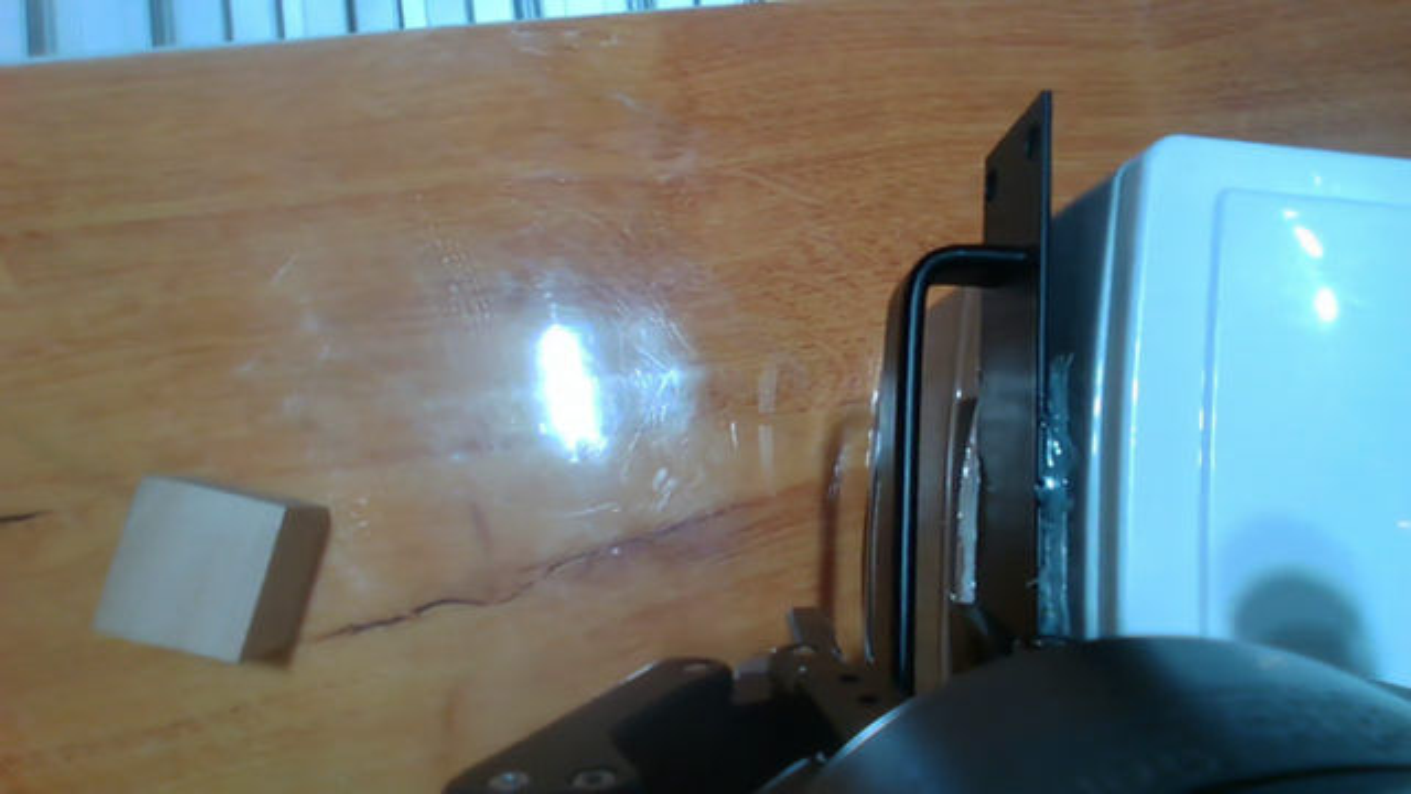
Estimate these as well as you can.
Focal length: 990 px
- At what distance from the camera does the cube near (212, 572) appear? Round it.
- 31 cm
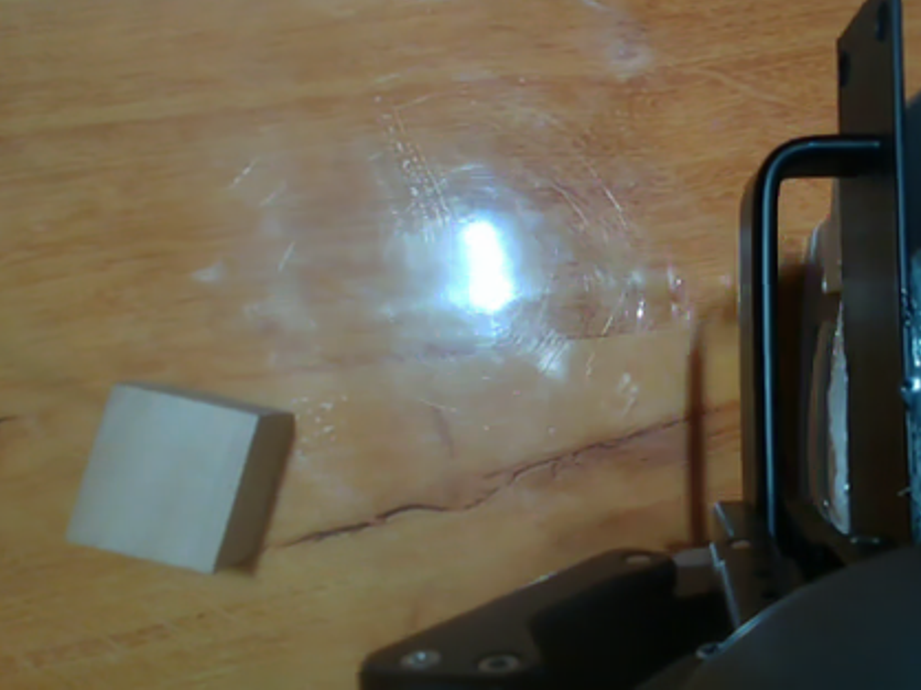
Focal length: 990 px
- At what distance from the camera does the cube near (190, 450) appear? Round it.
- 31 cm
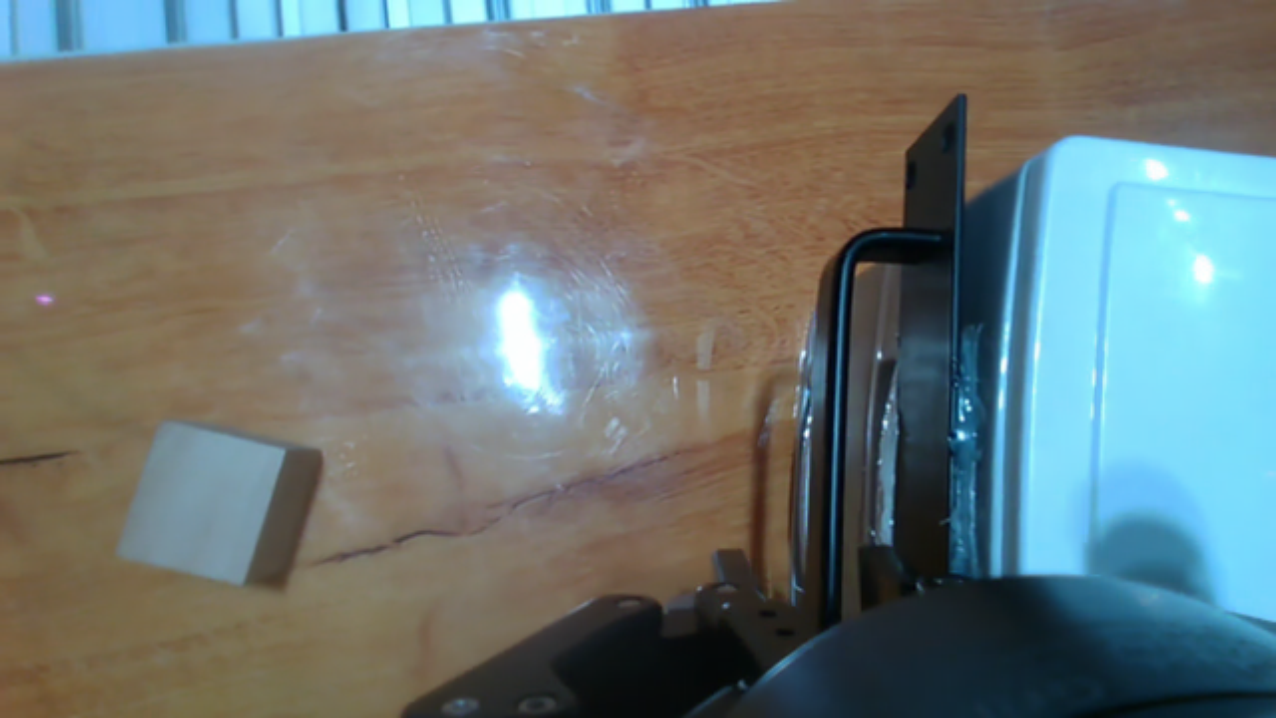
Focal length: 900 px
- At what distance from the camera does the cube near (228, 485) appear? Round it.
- 32 cm
